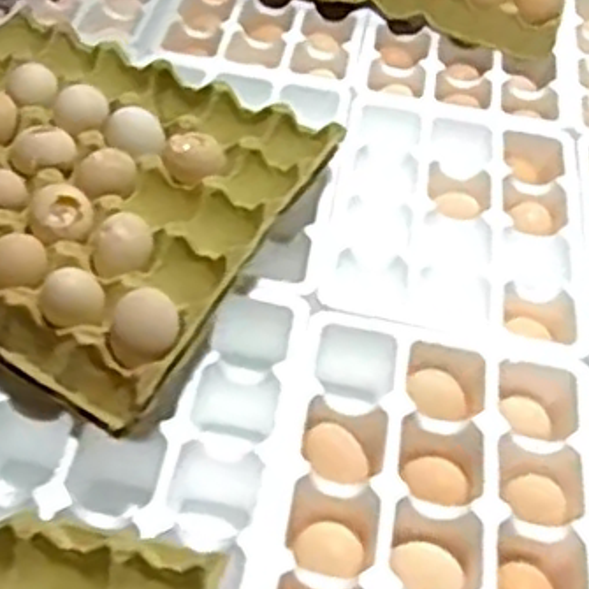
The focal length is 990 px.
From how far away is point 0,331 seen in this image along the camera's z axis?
1.945 feet

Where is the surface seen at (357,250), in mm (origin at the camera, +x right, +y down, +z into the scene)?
(46, -33, 729)

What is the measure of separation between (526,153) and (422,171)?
4.02 inches

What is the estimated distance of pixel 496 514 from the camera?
0.594 m

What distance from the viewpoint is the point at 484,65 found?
2.988ft

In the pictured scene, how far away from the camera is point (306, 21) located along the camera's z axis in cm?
92.3

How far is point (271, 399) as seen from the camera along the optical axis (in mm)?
652

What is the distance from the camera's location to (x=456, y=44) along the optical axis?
0.920m

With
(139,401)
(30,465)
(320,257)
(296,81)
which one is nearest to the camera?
(139,401)

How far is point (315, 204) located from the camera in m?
0.753

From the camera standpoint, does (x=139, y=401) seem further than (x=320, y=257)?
No

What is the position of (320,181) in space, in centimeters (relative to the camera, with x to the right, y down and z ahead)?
(2.0, -8.6, 75.8)

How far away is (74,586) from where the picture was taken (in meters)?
0.519

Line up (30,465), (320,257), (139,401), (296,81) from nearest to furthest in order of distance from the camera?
(139,401) → (30,465) → (320,257) → (296,81)

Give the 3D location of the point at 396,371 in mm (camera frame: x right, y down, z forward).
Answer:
(65, 49, 654)

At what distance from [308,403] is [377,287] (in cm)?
11.8

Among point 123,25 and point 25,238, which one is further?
point 123,25

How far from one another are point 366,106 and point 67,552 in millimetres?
468

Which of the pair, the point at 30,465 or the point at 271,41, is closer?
the point at 30,465

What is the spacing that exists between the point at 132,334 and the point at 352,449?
6.14 inches

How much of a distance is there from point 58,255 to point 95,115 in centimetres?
13.8

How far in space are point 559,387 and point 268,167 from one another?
0.247 meters

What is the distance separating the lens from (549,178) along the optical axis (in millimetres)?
826
